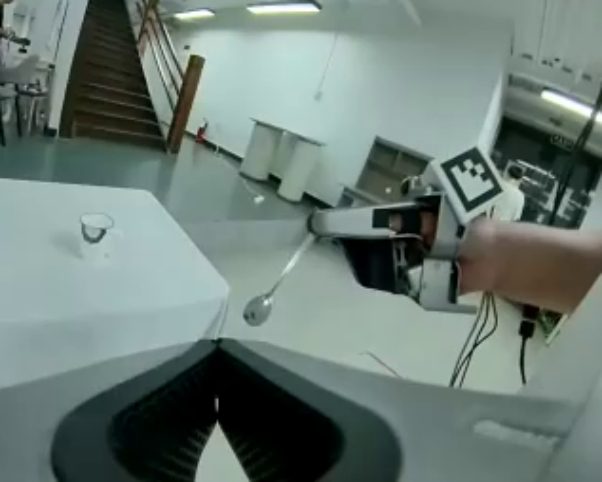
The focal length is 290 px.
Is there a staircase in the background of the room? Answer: Yes, there is a staircase at the upper left.
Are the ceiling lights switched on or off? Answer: Switched on
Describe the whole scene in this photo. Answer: A wide-angle view shows an indoor room with white walls, a staircase and lit ceiling lights. A small cup stands on a white table at the left, while an arm at the right reaches in with a gripper device holding a spoon. The dark jaws of another gripper fill the bottom of the view.
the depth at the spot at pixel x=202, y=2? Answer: ~3.82 m
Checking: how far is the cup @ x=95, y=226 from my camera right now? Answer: ~0.50 m
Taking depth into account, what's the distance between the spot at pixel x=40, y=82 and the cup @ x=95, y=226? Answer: ~3.11 m
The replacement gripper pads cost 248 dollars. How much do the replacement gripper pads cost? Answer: 248 dollars
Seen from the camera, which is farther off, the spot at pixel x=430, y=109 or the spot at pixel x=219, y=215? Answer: The spot at pixel x=430, y=109
